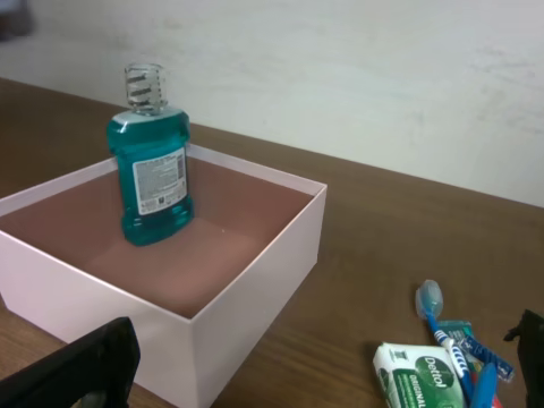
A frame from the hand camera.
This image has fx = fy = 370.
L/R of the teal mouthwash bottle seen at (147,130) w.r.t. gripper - Left
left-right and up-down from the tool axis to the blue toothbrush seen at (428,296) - Right 10.2 centimeters, down 14.2 centimeters
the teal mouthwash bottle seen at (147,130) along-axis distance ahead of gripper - 24.8 centimeters
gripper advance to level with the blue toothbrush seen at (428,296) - 19.4 centimeters
